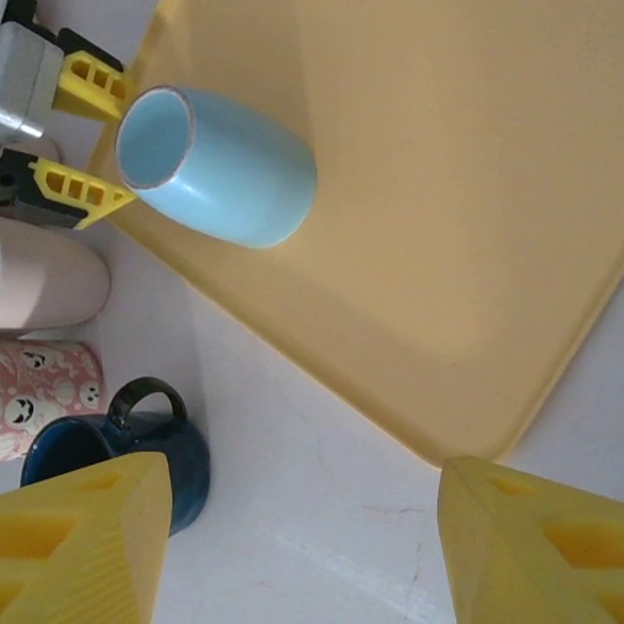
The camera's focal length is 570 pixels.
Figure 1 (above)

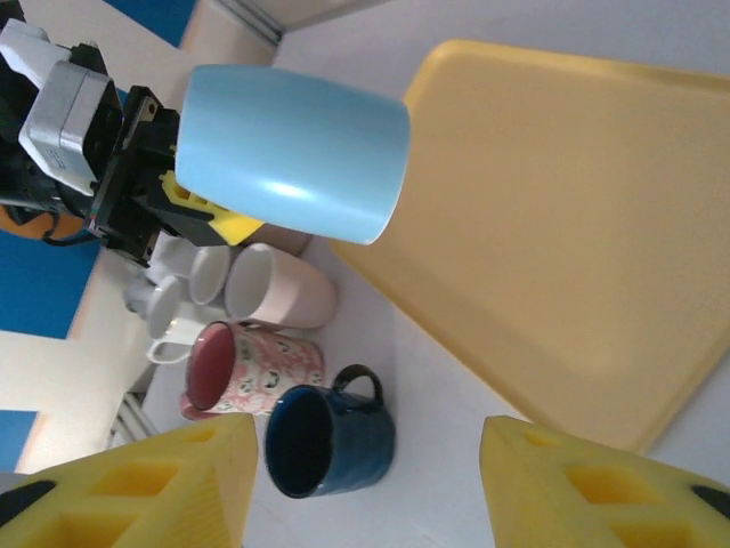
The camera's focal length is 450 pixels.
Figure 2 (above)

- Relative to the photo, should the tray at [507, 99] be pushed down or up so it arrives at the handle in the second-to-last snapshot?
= down
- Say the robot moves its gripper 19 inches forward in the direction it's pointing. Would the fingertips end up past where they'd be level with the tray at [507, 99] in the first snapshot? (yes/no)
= Yes.
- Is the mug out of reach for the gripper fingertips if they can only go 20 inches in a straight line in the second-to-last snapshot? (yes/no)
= No.
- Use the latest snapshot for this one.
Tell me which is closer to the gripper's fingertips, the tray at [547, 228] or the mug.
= mug
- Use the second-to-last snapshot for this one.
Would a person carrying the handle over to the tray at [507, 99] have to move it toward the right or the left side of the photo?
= right
